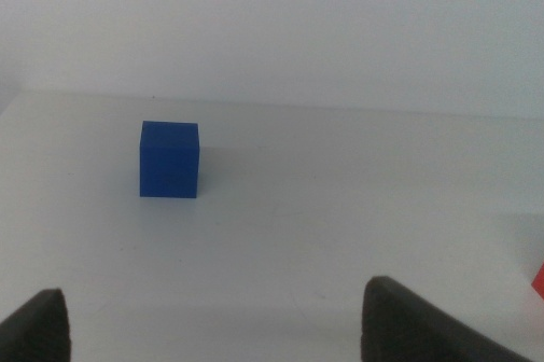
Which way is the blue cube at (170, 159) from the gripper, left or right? Left.
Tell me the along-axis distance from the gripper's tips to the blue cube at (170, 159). 29.7 centimetres.
